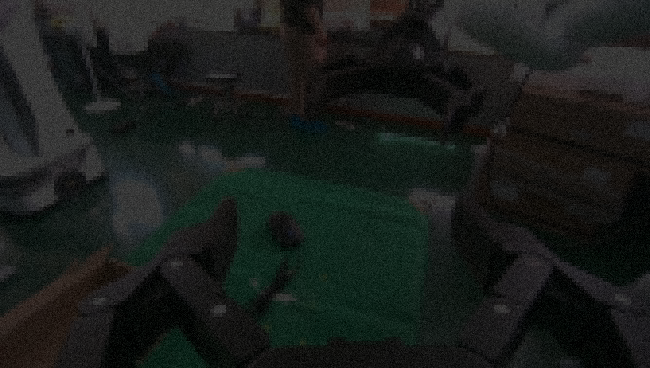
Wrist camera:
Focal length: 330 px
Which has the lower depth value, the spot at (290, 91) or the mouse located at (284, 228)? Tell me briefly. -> The nearer one is the mouse located at (284, 228).
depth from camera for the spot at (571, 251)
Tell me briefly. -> About 6.1ft.
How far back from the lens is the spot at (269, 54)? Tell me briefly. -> The spot at (269, 54) sits about 11.1ft away.
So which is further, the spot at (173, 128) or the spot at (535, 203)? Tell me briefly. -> The spot at (173, 128), it's more distant.
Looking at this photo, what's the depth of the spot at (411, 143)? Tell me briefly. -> The camera is 9.3ft from the spot at (411, 143).
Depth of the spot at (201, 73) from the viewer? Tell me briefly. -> 12.5ft or so.
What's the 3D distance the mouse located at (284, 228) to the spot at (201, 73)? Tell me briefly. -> Roughly 12.0ft in a straight line.
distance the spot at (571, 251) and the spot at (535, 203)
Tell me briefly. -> roughly 1.1ft
